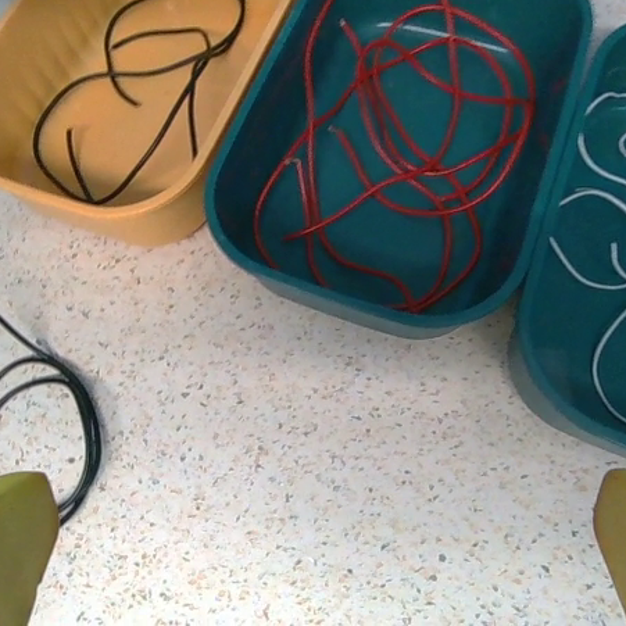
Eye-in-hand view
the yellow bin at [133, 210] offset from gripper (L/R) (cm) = left: 9.4
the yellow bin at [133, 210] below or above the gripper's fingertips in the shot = above
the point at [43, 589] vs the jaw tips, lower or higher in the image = lower
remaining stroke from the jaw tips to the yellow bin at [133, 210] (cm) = 19.7
